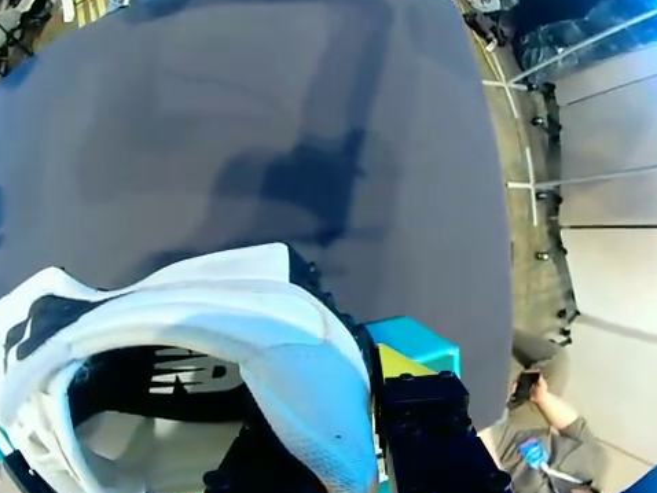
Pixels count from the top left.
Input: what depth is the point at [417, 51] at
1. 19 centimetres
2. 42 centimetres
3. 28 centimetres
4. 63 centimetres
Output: 2.
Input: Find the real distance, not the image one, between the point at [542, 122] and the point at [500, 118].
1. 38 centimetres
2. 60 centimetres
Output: 1.
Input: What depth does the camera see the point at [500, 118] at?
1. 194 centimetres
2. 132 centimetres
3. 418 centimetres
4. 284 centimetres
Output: 2.
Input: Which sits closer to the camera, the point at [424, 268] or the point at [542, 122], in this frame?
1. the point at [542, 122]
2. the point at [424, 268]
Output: 2.
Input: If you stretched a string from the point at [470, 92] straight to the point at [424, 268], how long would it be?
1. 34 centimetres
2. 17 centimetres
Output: 1.
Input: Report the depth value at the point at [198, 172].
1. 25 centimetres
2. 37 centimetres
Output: 2.
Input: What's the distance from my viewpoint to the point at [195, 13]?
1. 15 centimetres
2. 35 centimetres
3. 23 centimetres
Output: 2.
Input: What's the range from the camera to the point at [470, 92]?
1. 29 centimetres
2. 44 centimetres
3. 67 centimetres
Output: 2.
